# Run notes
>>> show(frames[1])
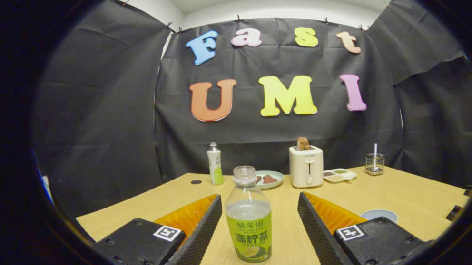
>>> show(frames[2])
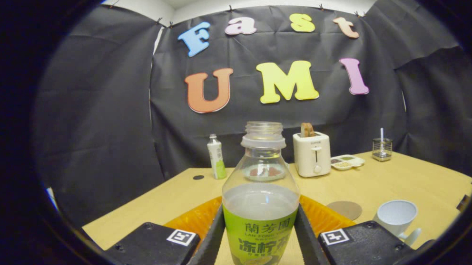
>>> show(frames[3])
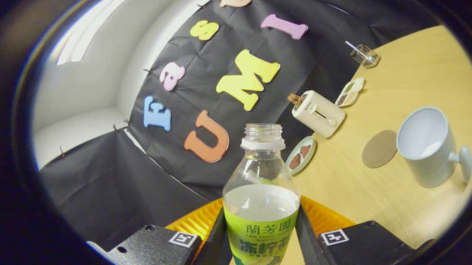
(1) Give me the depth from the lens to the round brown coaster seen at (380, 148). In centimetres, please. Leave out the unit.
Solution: 21.1
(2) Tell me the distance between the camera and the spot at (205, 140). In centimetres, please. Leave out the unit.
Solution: 96.9
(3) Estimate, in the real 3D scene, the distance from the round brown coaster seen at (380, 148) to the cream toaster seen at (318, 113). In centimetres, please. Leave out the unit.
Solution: 27.5
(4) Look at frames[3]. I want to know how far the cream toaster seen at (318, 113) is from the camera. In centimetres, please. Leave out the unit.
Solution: 46.0
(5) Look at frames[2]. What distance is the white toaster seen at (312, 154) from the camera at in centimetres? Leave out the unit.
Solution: 48.5
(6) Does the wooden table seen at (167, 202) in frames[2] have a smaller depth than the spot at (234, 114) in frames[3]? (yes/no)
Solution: yes
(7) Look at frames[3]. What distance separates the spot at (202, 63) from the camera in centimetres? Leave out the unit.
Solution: 91.8
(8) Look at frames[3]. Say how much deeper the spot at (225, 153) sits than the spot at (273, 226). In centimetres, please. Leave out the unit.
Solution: 84.1
